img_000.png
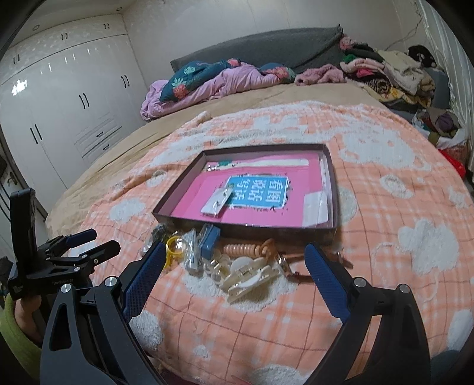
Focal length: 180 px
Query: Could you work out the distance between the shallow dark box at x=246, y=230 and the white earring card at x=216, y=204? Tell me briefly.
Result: Close to 9.8 centimeters.
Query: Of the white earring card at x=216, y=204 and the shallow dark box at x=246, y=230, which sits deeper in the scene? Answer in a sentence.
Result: The white earring card is further away.
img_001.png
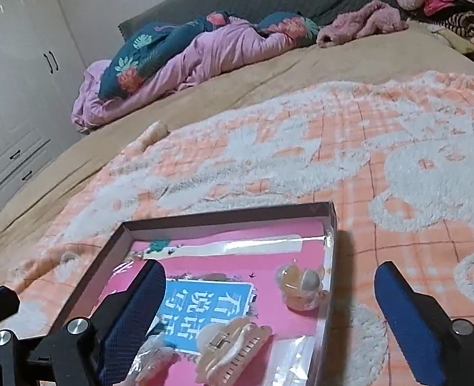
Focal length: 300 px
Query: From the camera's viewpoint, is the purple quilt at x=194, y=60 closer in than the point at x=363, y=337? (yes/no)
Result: No.
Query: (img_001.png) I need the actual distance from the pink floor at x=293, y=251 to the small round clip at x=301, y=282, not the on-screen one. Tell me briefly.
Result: Estimated: 8.5 centimeters.
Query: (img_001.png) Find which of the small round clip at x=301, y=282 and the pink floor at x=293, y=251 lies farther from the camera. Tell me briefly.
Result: Probably the pink floor.
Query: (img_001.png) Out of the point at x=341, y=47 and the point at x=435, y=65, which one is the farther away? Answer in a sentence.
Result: The point at x=341, y=47 is farther.
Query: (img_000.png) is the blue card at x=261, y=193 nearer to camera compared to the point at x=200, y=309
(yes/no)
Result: No.
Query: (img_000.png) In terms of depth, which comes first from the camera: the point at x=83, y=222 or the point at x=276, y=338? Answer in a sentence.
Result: The point at x=276, y=338 is nearer the lens.
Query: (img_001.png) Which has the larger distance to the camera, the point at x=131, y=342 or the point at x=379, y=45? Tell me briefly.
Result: Looks like the point at x=379, y=45.
